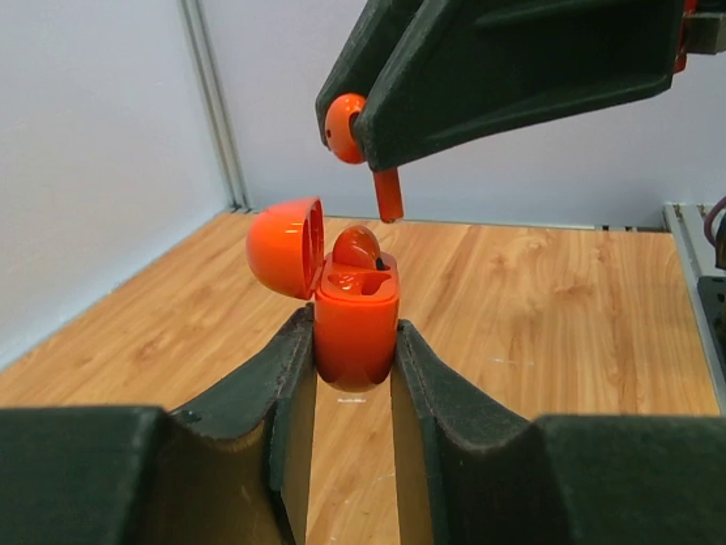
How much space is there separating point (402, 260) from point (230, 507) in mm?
634

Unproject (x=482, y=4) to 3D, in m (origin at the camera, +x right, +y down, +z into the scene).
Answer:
(0.024, -0.055, 0.102)

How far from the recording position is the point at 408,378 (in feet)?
0.315

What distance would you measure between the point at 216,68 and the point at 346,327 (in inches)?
34.84

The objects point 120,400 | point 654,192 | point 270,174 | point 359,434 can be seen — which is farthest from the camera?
point 270,174

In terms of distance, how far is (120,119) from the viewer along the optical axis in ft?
2.400

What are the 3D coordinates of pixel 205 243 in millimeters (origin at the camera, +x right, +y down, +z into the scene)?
(-252, -46, 812)

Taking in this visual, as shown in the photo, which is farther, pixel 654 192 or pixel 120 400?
pixel 654 192

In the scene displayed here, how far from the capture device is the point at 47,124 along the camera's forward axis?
0.628 meters

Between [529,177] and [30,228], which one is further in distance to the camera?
[529,177]

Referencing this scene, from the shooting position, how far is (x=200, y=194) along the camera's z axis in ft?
2.987

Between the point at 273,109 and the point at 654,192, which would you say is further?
the point at 273,109

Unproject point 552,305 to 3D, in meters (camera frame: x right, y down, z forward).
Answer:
(0.206, 0.035, 0.556)

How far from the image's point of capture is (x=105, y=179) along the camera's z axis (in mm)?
717

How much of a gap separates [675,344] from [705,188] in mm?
344

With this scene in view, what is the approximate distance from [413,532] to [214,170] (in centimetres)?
93.4

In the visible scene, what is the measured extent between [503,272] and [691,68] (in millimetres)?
357

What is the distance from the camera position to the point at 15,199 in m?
0.600

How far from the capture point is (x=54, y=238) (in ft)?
2.141

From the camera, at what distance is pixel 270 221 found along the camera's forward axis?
0.119 meters

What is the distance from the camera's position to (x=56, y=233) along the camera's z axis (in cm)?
65.6

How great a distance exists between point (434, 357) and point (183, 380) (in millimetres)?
465

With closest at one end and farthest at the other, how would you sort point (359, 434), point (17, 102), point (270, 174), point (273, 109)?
1. point (359, 434)
2. point (17, 102)
3. point (273, 109)
4. point (270, 174)
